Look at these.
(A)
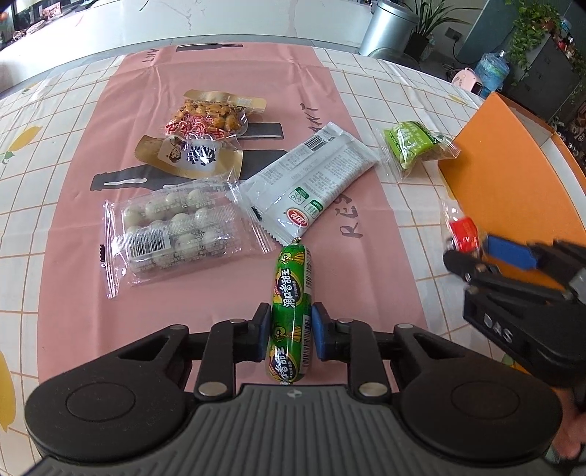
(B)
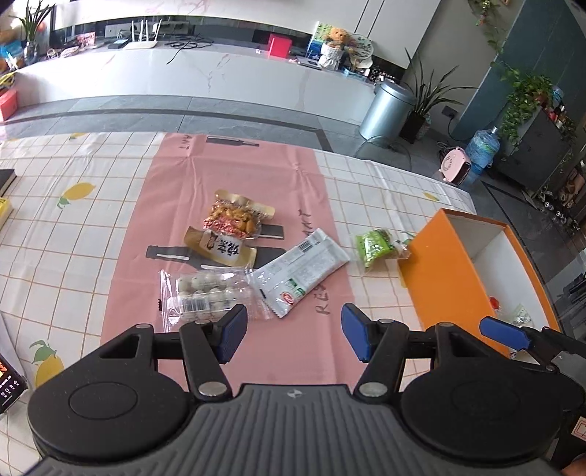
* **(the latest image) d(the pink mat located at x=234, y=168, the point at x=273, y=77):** 51.3 in
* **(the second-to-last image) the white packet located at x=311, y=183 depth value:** 8.4 in
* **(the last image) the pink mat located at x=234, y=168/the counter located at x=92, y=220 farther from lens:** the pink mat
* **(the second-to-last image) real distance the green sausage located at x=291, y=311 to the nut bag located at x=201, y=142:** 6.0 in
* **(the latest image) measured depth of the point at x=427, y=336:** 3.6 in
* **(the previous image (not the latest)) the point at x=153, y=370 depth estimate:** 2.5 in
